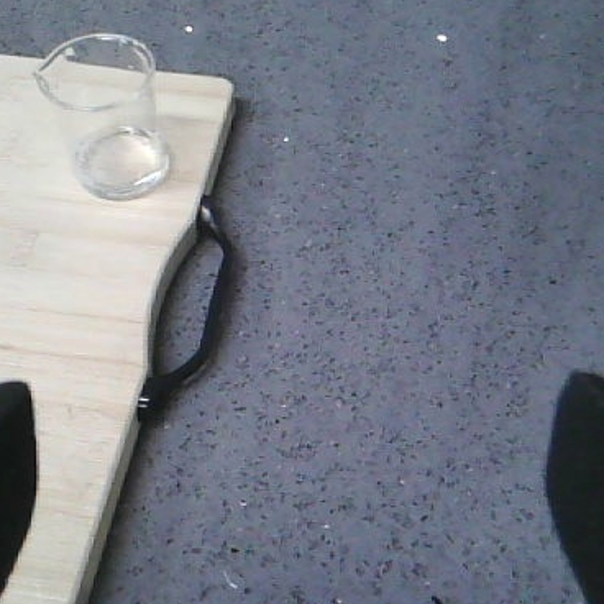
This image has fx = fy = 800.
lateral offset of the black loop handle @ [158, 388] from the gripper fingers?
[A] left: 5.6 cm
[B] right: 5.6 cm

A

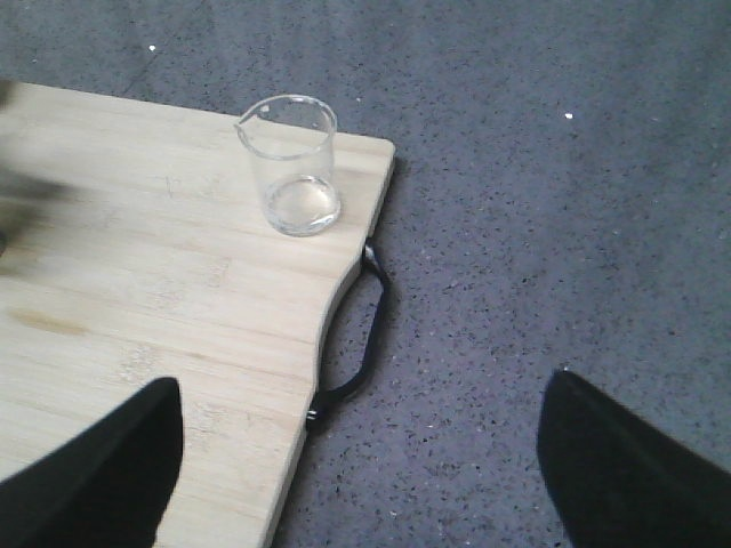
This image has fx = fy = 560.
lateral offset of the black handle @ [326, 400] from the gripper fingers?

Left: 1.9 cm

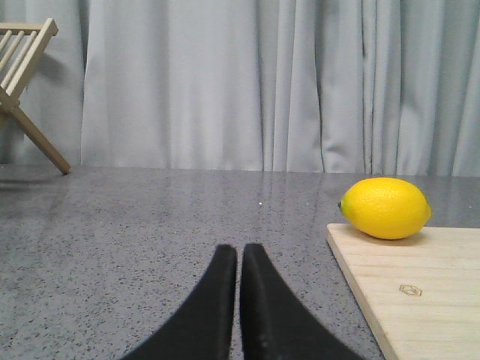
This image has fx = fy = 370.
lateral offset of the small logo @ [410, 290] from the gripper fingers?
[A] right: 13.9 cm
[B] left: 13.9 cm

A

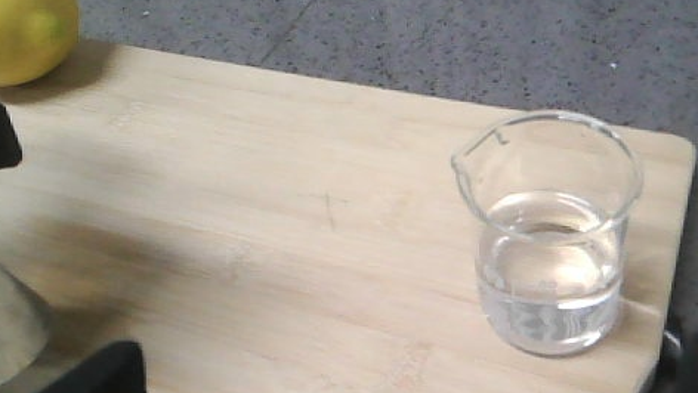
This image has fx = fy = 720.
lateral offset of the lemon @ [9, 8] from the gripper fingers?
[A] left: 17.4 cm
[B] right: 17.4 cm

A

